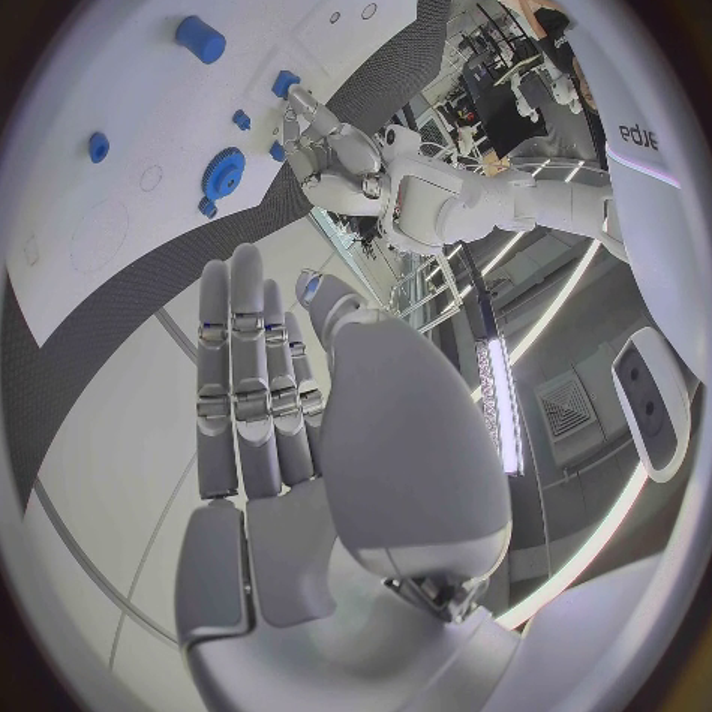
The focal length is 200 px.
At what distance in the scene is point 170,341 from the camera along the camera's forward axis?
83.4 cm

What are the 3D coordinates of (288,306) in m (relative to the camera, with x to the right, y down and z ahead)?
(-0.427, -0.252, 1.225)

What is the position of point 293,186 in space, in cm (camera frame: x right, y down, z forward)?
(-15.0, -32.9, 40.9)

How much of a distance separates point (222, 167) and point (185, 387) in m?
1.11

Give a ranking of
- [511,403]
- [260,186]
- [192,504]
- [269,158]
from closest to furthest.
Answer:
[269,158] → [260,186] → [511,403] → [192,504]

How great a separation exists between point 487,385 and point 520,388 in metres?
2.02

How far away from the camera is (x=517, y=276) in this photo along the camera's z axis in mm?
2614

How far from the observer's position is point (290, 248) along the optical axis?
126.4 cm

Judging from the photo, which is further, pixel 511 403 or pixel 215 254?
pixel 511 403

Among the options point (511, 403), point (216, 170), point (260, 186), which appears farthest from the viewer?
point (511, 403)

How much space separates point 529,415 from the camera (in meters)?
1.75

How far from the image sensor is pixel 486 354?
1.964ft

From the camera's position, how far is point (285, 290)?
3.984 feet

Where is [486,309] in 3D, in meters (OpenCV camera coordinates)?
(0.471, -0.134, 0.637)

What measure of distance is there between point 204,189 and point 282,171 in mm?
195

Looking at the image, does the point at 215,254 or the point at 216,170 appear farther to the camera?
the point at 215,254

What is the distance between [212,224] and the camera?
25.2cm

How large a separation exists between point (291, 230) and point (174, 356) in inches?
39.31

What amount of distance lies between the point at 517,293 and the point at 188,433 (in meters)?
4.14

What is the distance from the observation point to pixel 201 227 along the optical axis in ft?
0.76

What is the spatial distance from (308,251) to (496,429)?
4.461 feet

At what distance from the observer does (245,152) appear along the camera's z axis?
0.19 metres

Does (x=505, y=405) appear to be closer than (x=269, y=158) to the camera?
No
